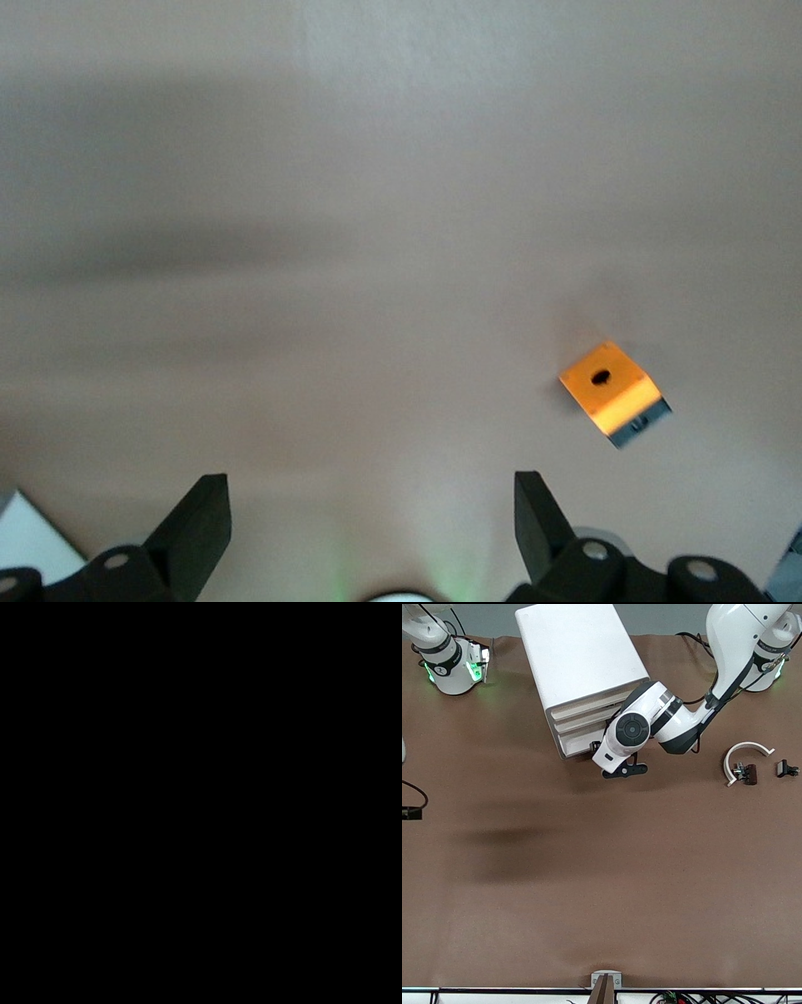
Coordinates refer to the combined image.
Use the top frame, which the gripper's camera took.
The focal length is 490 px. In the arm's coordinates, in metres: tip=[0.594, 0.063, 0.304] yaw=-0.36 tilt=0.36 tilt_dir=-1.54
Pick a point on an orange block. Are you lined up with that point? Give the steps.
Orange block: at (610, 392)
Where the gripper would land: (339, 225)
Gap right in the image ≈ 0.265 m
Gap up in the image ≈ -0.176 m
Image right, in the arm's axes = (cos(yaw), sin(yaw)) = (cos(-0.36), sin(-0.36)) = (0.936, -0.352)
Image up, in the arm's axes = (-sin(yaw), cos(yaw)) = (0.352, 0.936)
Move = gap right * image right + gap up * image up = 0.265 * (0.936, -0.352) + (-0.176) * (0.352, 0.936) = (0.186, -0.258) m
Goal = tip + move = (0.594, 0.063) + (0.186, -0.258) = (0.780, -0.195) m
Distance to move = sqrt(0.186^2 + (-0.258)^2) = 0.318 m
Lined up (within 0.02 m)? 0.318 >= 0.02, so no
